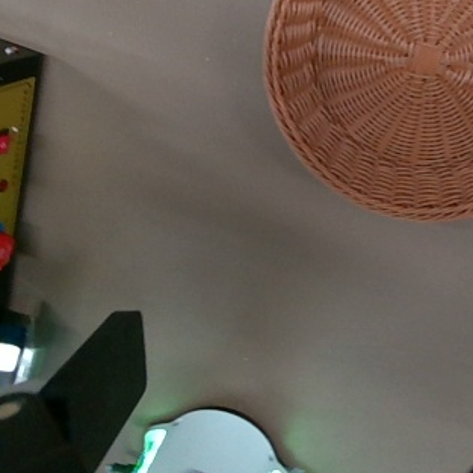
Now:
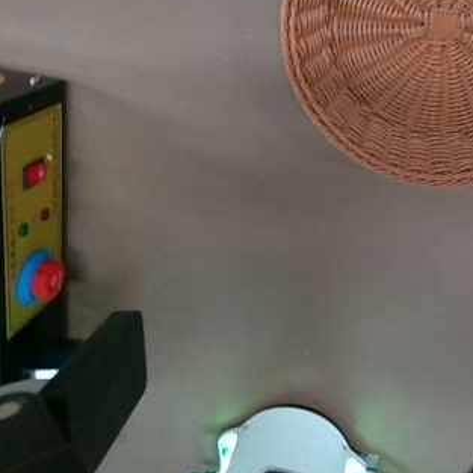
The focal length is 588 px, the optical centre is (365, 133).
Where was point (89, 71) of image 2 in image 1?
[68, 49]
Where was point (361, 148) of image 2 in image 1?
[328, 169]
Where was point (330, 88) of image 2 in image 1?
[305, 104]
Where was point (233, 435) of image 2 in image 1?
[161, 431]
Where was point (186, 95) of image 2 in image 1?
[162, 88]
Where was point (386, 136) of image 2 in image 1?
[354, 160]
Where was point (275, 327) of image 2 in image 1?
[219, 329]
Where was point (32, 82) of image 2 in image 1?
[8, 52]
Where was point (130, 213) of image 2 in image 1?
[90, 196]
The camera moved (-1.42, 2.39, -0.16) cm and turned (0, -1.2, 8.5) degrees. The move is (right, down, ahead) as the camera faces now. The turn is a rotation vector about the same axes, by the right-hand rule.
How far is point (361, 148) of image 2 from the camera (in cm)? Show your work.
In image 1: (328, 169)
Lens distortion: small
Corrected for the turn = (328, 169) rotated by (0, 1.2, -8.5) degrees = (346, 173)
Shift in y = 173 − 148 = 25 px
Pixels from centre = 173 − 133 = 40 px
Depth = (focal length × move down − pixels from centre × move ahead) ÷ shift = (588 × 2.39 − 40 × (-0.16)) ÷ 25 = (1405.32 − (-6.4)) ÷ 25 = 1411.72 ÷ 25 = 56.5 cm
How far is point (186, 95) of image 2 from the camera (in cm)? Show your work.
In image 1: (162, 88)
Lens distortion: small
Corrected for the turn = (162, 88) rotated by (0, 1.2, -8.5) degrees = (171, 118)
Shift in y = 118 − 95 = 23 px
Pixels from centre = 118 − 133 = -15 px
Depth = (focal length × move down − pixels from centre × move ahead) ÷ shift = (588 × 2.39 − (-15) × (-0.16)) ÷ 23 = (1405.32 − 2.4) ÷ 23 = 1402.92 ÷ 23 = 61.0 cm
